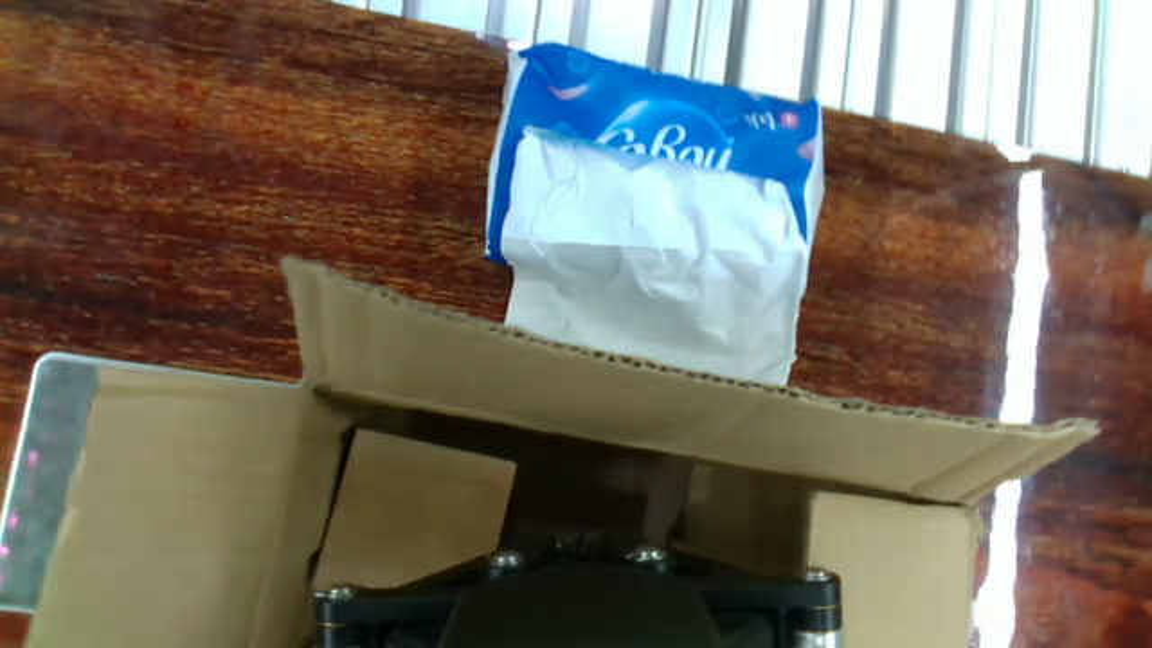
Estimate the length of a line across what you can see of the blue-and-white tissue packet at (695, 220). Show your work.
Physical span ≈ 14.0 cm
Edge pixels: (490, 183), (811, 241)
Span in the image = √((811 - 490)² + (241 - 183)²) = 326 px
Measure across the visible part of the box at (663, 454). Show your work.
Physical span ≈ 23.9 cm
Edge pixels: (83, 454), (1062, 454)
Span in the image = 1062 - 83 = 979 px
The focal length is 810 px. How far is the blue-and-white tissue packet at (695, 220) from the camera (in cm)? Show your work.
Distance from the camera = focal length · physical span / span in the image = 810 · 14.0 / 326 = 34.8 cm
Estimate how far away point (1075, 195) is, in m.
0.434
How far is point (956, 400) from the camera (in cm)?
41.4
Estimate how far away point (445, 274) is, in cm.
38.3
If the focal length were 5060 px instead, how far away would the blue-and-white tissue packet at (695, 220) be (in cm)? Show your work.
Distance from the camera = focal length · physical span / span in the image = 5060 · 14.0 / 326 = 217.3 cm
